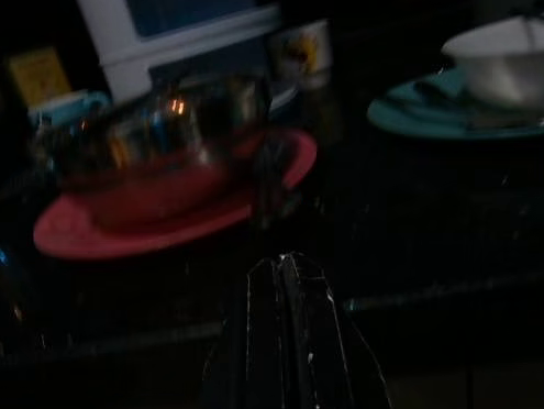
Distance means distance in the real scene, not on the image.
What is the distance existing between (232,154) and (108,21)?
0.301 meters

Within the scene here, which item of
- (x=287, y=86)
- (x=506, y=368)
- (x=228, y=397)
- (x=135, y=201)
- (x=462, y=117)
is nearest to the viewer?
(x=228, y=397)

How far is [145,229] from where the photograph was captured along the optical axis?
0.281 metres

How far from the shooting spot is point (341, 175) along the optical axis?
31.5cm

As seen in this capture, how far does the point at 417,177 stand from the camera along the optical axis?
28.4cm

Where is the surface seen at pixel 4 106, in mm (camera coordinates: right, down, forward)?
(-357, -132, 579)

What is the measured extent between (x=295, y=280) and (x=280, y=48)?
0.578 meters

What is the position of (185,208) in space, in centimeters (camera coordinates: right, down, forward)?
(-5.4, 0.2, 27.9)

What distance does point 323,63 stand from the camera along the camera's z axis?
619 millimetres

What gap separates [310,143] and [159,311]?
0.579 ft

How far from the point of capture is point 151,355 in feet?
0.643

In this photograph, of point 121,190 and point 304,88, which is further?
point 304,88

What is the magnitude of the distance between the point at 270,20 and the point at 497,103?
0.935 feet

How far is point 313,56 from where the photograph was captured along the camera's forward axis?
23.98 inches

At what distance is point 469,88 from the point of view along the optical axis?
33.6 cm

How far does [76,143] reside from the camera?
23.9 cm

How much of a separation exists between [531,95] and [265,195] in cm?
19.1

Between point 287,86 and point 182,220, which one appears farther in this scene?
point 287,86

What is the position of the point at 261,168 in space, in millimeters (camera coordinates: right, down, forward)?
(-7, -24, 295)

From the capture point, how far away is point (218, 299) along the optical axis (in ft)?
0.697

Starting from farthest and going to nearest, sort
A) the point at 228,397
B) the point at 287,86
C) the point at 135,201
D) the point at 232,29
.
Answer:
the point at 287,86 → the point at 232,29 → the point at 135,201 → the point at 228,397
